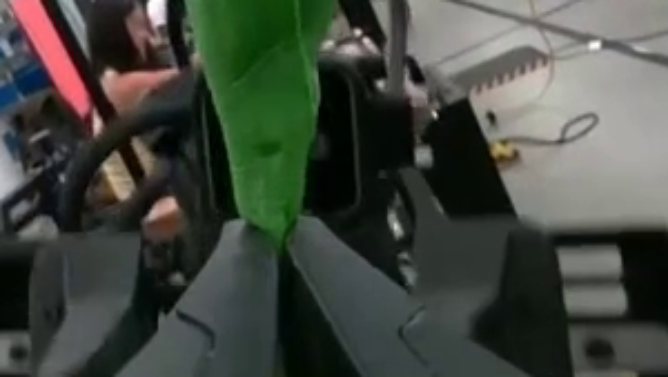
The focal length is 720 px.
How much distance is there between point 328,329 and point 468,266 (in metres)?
0.090

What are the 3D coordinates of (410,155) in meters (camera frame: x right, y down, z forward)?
(0.021, -0.010, 0.216)

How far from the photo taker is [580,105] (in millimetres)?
3614

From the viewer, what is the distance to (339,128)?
209 millimetres

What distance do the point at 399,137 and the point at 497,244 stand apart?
0.189 feet

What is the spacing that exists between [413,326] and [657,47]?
162.16 inches

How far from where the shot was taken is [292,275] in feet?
0.287

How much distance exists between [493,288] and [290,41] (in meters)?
0.078

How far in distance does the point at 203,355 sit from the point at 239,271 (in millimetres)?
20

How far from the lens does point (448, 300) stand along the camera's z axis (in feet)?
0.499

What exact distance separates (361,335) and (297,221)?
3.2 cm

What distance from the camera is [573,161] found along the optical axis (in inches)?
124.79

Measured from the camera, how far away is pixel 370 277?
3.35 inches

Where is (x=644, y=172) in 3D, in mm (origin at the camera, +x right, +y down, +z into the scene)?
(1105, -66, 2887)

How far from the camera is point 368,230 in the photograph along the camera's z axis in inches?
8.30

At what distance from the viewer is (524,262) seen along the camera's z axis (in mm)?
163

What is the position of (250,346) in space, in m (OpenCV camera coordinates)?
(-0.008, 0.014, 0.067)

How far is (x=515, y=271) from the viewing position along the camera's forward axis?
159 mm
